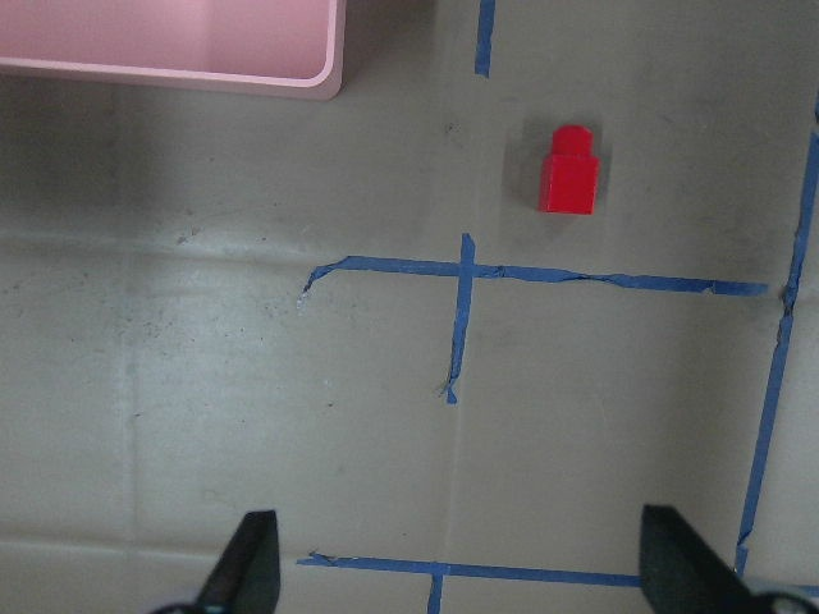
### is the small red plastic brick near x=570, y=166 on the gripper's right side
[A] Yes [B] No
[A] Yes

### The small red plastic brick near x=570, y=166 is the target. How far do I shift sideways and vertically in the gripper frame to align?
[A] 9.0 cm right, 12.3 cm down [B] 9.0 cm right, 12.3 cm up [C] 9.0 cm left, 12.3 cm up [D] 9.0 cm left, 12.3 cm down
[B] 9.0 cm right, 12.3 cm up

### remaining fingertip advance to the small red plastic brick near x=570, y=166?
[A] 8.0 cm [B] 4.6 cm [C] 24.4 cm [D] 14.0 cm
[C] 24.4 cm

